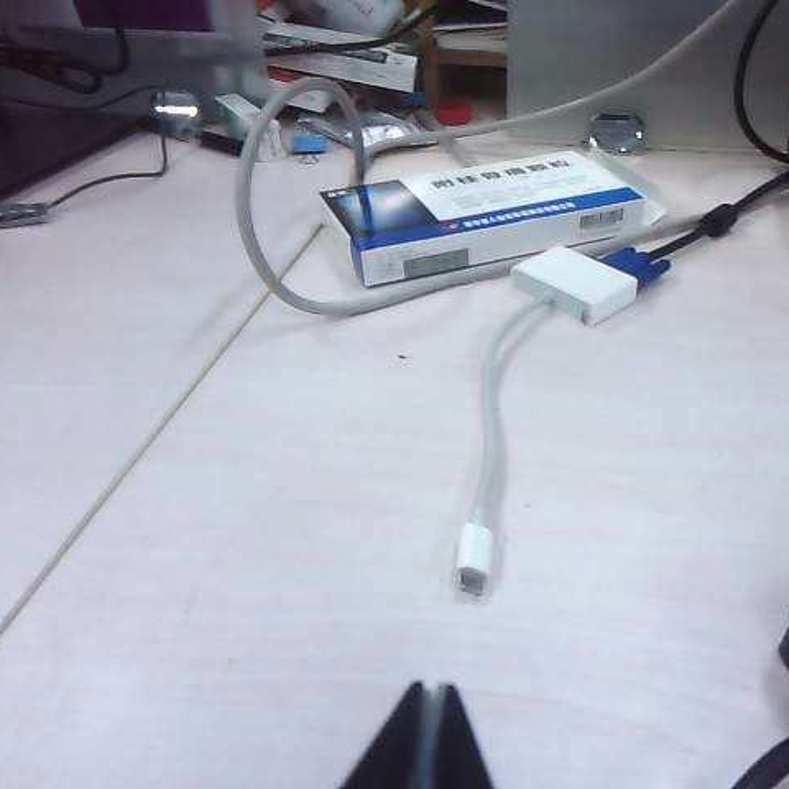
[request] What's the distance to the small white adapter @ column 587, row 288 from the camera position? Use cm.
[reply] That's 39.3cm.
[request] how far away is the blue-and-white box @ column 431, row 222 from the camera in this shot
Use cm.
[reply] I'd estimate 43.2cm.
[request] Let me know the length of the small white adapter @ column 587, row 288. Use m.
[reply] It comes to about 0.061m.
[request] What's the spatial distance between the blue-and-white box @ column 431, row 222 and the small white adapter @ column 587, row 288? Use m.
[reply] About 0.104m.
